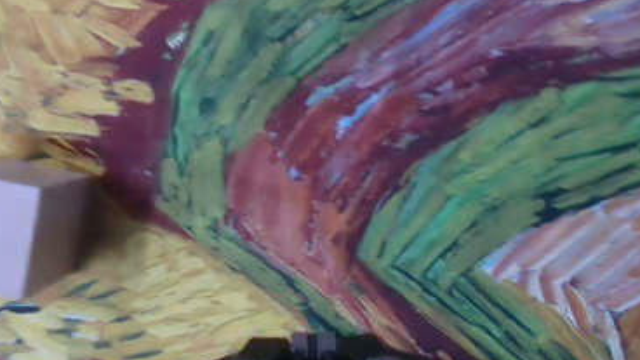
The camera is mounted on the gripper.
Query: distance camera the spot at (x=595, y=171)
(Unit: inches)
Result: 16.4 in from the camera.
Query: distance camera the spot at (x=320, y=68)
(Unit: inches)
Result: 16.9 in from the camera.
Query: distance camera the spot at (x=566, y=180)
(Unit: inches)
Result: 16.5 in from the camera.
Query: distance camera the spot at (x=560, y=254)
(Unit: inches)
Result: 16.6 in from the camera.
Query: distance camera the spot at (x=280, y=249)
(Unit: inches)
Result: 17.4 in from the camera.
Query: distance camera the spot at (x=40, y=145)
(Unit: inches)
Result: 17.8 in from the camera.
